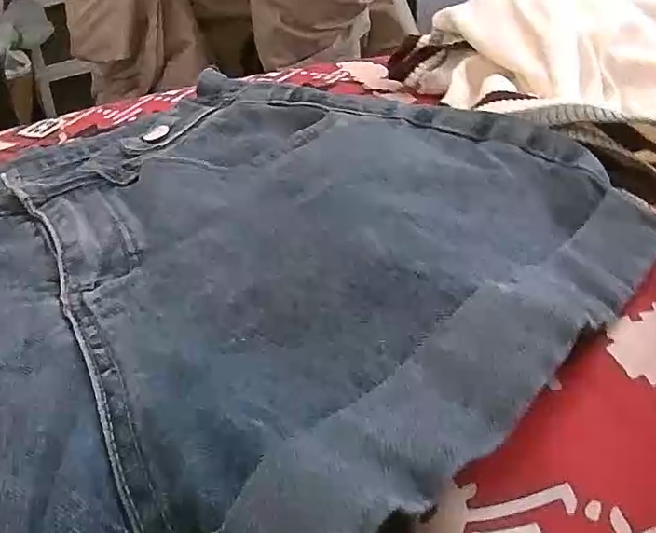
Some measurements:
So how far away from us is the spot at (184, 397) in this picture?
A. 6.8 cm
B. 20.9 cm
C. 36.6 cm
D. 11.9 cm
B.
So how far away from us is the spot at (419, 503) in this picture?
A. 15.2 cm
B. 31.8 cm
A.
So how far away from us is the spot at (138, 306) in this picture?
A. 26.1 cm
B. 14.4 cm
A.
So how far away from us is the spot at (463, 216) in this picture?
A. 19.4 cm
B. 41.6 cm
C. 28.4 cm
C.
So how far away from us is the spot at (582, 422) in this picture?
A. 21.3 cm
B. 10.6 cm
A.
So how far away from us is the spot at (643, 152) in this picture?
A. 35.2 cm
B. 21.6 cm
A.
